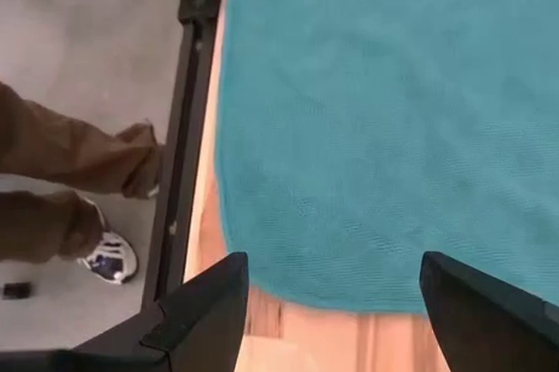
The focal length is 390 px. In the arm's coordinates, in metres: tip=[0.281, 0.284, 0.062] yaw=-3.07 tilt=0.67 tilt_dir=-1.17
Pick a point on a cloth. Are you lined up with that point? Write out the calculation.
Cloth: pixel (457, 117)
Where the gripper would land, going straight down: (364, 285)
Gap right in the picture ≈ 0.047 m
Gap up in the picture ≈ 0.076 m
Picture right, in the arm's axes = (cos(yaw), sin(yaw)) = (cos(-3.07), sin(-3.07)) = (-0.997, -0.072)
Picture up, in the arm's axes = (-sin(yaw), cos(yaw)) = (0.072, -0.997)
Move = gap right * picture right + gap up * picture up = 0.047 * (-0.997, -0.072) + 0.076 * (0.072, -0.997) = (-0.041, -0.079) m
New position = tip + move = (0.281, 0.284) + (-0.041, -0.079) = (0.240, 0.205) m
Length of the move = sqrt((-0.041)^2 + (-0.079)^2) = 0.089 m
Lined up (within 0.02 m)? 0.089 >= 0.02, so no
